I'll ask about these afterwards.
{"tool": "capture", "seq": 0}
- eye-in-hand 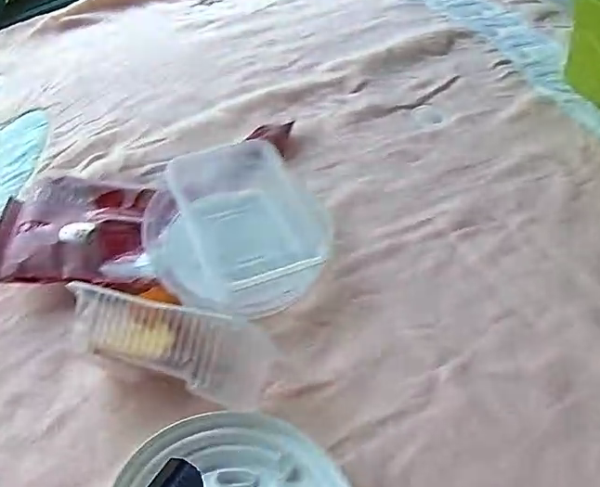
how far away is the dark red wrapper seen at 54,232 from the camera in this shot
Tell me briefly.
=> Roughly 281 mm from the viewpoint.
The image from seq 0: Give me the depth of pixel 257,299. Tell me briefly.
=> Maybe 272 mm.
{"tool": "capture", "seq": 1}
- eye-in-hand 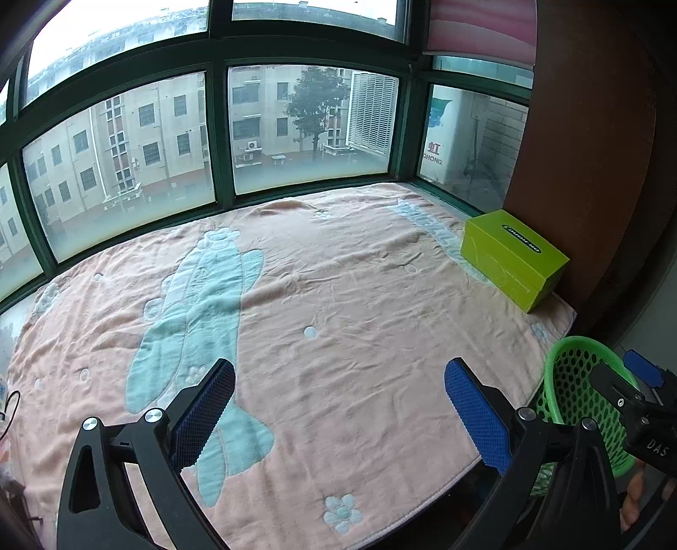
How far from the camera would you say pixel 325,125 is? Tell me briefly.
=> Pixel 325,125 sits about 677 mm away.
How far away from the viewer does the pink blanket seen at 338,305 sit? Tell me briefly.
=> Estimated at 401 mm.
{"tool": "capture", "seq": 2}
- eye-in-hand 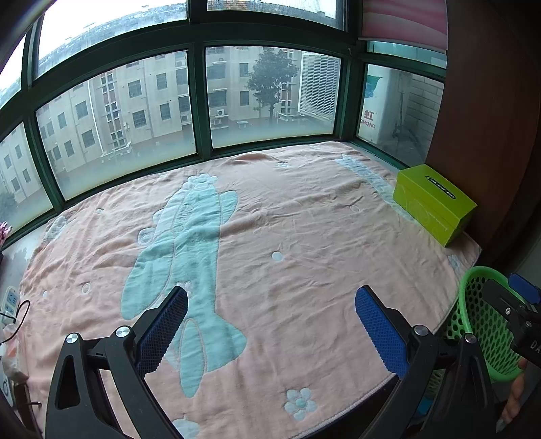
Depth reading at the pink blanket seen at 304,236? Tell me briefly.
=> Roughly 393 mm from the viewpoint.
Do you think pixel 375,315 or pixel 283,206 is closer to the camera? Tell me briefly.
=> Closer: pixel 375,315
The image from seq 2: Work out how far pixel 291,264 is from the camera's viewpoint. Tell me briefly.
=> 344 mm.
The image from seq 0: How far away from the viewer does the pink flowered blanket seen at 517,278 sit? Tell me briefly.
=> I'd estimate 282 mm.
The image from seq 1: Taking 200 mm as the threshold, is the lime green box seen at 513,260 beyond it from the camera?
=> Yes.
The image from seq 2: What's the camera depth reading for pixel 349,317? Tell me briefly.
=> Pixel 349,317 sits about 267 mm away.
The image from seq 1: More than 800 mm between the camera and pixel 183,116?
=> No.
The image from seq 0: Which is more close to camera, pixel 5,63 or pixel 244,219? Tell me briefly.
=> The nearer one is pixel 244,219.
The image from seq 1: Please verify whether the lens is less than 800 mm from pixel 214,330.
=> Yes.
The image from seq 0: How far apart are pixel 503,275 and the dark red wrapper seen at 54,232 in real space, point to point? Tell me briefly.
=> The distance is about 236 mm.
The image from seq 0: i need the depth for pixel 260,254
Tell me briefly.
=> I'd say 287 mm.
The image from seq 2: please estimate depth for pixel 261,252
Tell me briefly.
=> About 364 mm from the camera.
